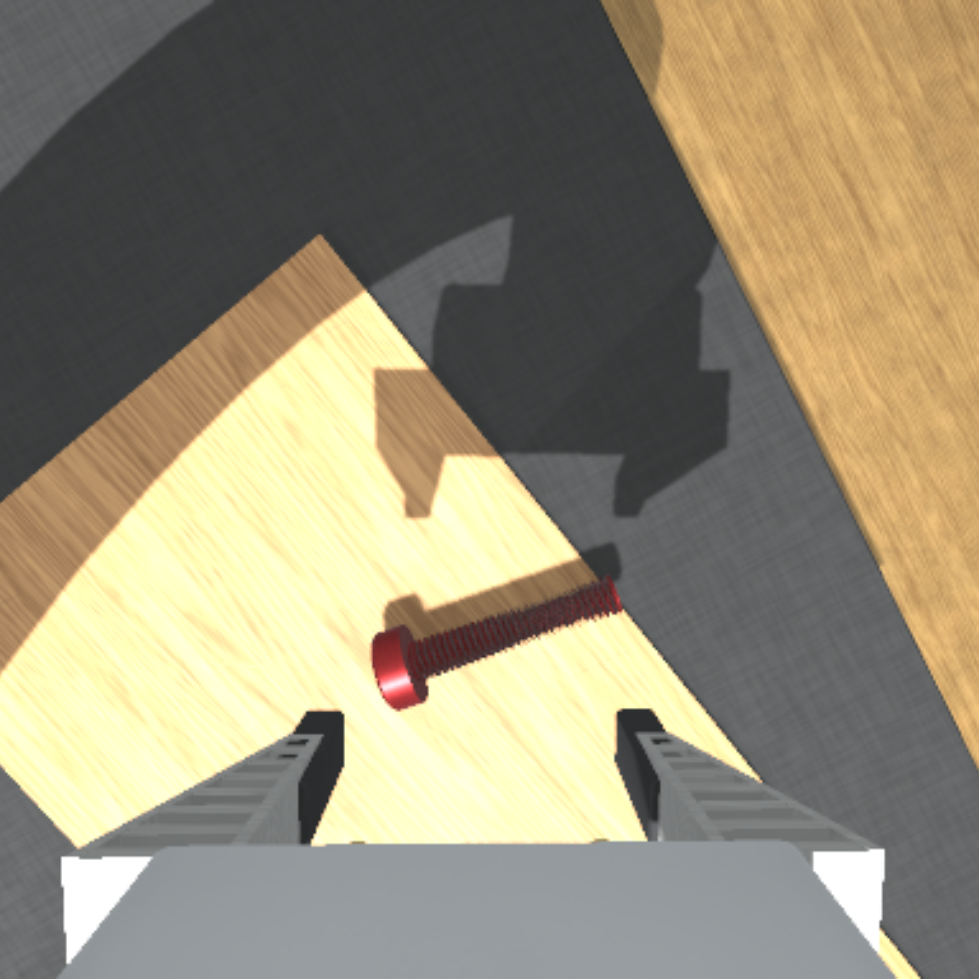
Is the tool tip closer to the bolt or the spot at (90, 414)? bolt
